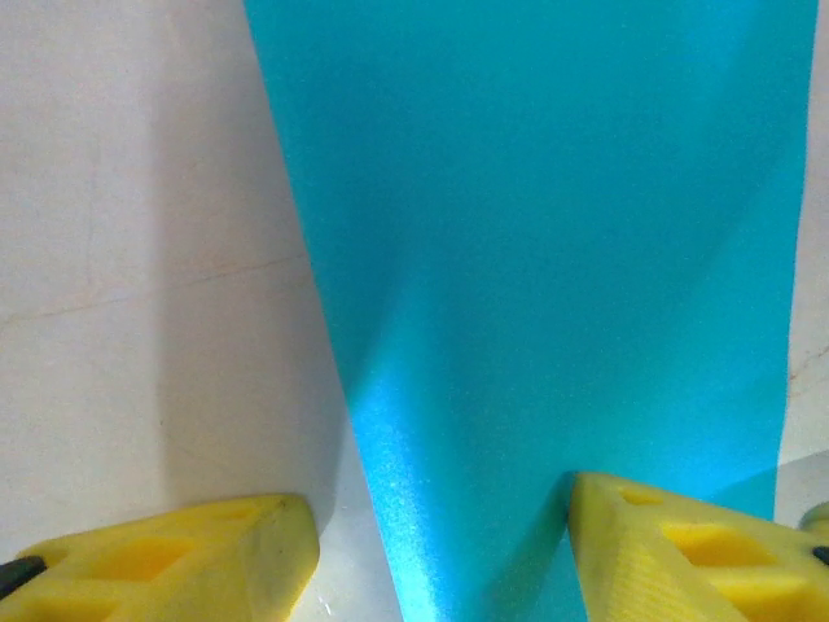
what in-plane offset gets the end effector aligned with the paper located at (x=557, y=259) in the wrist cam view
I need it in centimeters. Answer: right by 2.1 cm, up by 4.4 cm
Along the approach axis, how far is the paper ahead of the jaws, in centimeters? Answer: 0.8 cm
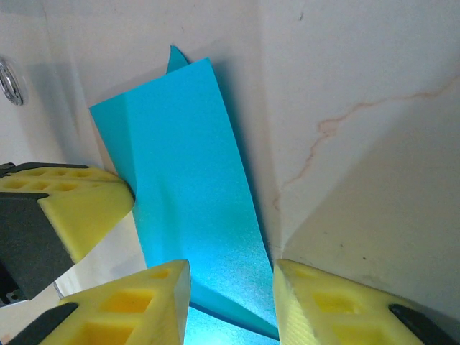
what in-plane offset gets the end effector aligned with the paper located at (x=187, y=187) in the wrist cam view
I need it in centimeters. Answer: left by 1.8 cm, up by 1.8 cm
Along the approach axis, how far is the paper located at (x=187, y=187) ahead of the jaws, in centimeters? Answer: 2.6 cm
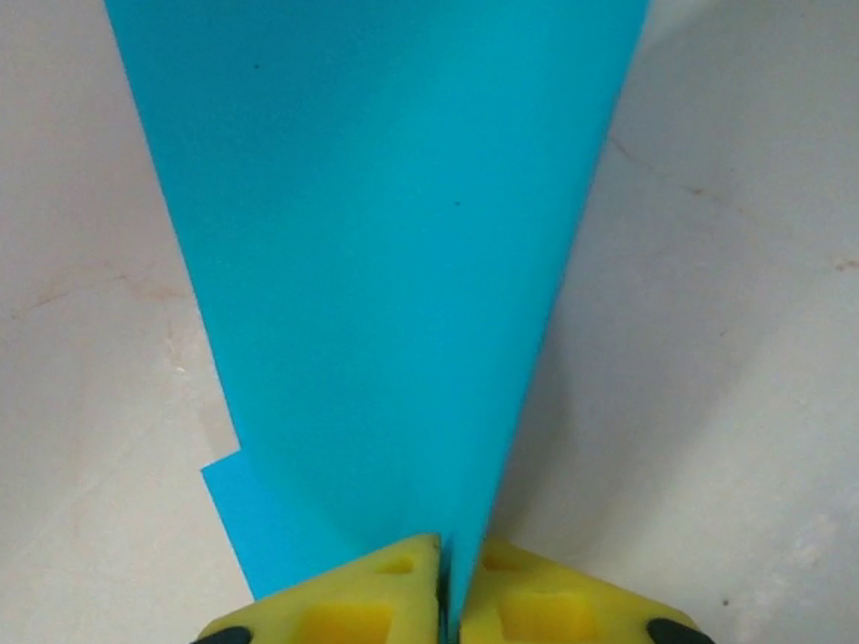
what in-plane offset gets the end effector aligned with the paper located at (x=397, y=246) in the wrist cam view
I need it in centimeters. Answer: left by 0.9 cm, up by 4.4 cm
Along the approach axis, how far is the paper located at (x=397, y=246) ahead of the jaws, in centimeters? Answer: 2.9 cm
